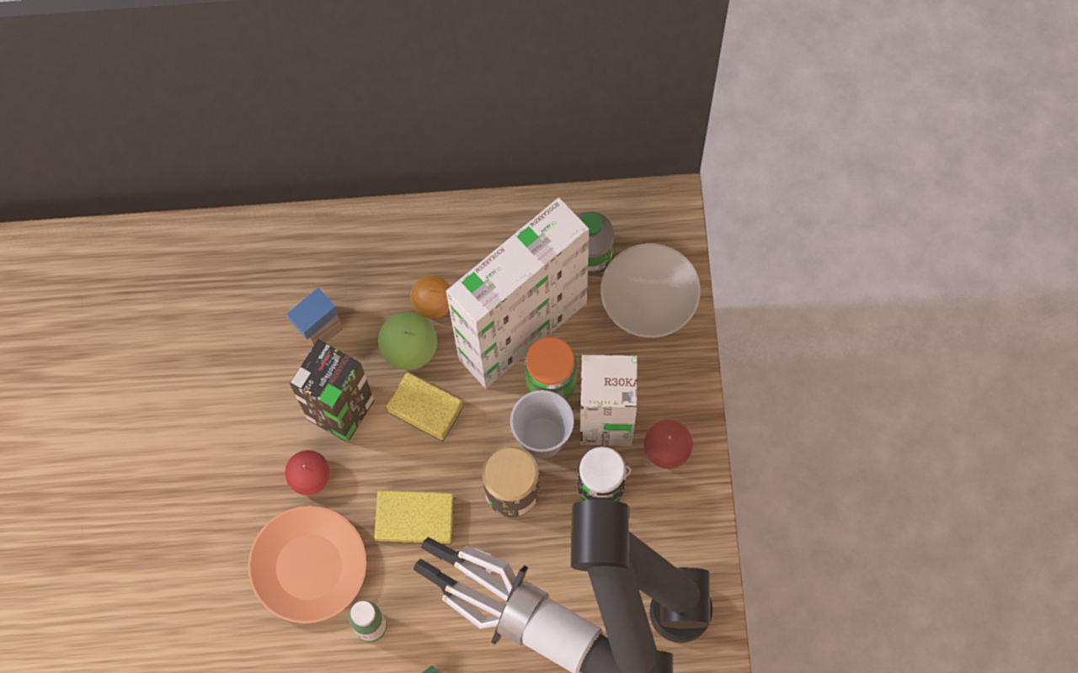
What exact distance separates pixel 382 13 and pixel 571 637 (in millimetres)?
775

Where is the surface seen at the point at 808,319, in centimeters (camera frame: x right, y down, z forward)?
(49.5, -3.2, 356.5)

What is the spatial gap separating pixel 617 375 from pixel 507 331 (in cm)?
16.2

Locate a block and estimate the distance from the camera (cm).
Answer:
[312, 313], 263.4 cm

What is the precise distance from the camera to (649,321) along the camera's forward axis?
106.52 inches

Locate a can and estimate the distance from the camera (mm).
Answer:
(510, 481), 2532 mm

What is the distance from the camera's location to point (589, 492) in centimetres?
254.9

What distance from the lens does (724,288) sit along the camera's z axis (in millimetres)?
3585

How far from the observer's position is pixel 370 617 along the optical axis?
8.140 feet

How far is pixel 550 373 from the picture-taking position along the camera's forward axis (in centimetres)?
257.7

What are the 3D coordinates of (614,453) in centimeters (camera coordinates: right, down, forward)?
(9.9, 15.4, 254.4)

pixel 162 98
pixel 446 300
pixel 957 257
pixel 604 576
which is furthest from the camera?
pixel 957 257

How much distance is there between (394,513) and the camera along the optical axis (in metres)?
2.61

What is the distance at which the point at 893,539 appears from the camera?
3440mm

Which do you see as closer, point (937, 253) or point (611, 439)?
point (611, 439)

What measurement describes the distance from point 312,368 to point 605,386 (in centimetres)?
37.9

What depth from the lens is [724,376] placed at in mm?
3535

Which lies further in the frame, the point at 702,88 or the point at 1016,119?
the point at 1016,119

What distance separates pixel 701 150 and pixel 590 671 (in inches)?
36.54
